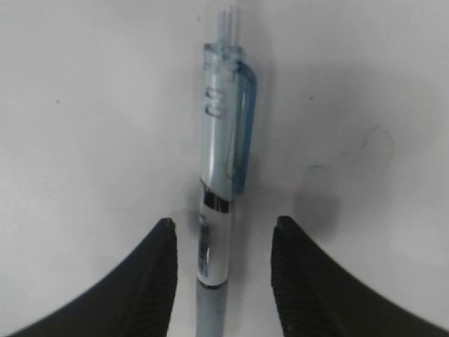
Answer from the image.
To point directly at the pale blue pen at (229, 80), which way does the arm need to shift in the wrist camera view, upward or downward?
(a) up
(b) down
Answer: a
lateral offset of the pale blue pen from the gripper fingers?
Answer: Right 0.2 centimetres.
